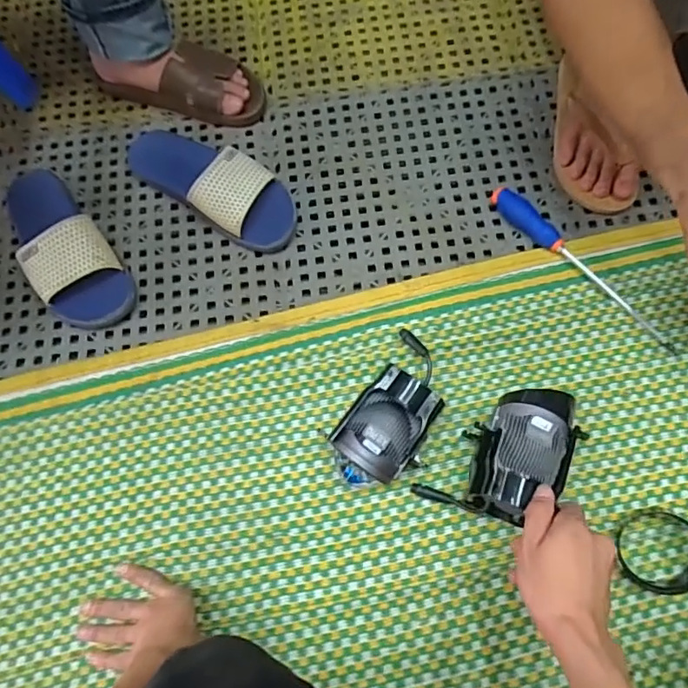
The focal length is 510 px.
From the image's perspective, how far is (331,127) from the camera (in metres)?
0.761

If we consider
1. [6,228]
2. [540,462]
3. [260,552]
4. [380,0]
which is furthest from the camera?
[380,0]

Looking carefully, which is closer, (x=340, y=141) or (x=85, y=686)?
(x=85, y=686)

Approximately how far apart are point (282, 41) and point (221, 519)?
72.1 cm

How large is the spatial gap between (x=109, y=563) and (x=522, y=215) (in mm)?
651

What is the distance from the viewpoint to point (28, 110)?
0.789 meters

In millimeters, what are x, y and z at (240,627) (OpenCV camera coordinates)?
(-110, 300, 544)

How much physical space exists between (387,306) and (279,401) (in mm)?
183

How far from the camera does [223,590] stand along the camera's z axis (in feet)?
1.827

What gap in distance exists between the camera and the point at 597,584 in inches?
16.44

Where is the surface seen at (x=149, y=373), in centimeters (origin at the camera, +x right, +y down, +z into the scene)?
(-24.1, 3.7, 63.9)

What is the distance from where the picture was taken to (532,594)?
0.425 m

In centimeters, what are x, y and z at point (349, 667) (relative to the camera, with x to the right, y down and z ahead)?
(0.6, 33.3, 53.0)

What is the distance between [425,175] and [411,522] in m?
0.462

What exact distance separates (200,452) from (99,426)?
125 millimetres

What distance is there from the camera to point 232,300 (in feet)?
2.209

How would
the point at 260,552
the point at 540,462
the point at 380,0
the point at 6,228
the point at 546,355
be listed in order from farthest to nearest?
the point at 380,0 → the point at 6,228 → the point at 546,355 → the point at 260,552 → the point at 540,462

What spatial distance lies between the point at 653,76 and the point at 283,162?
456mm

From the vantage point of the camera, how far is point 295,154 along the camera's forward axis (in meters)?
0.744

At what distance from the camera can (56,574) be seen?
560 millimetres

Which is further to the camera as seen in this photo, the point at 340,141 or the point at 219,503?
the point at 340,141

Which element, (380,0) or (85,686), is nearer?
(85,686)

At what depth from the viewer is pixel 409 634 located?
0.538 m
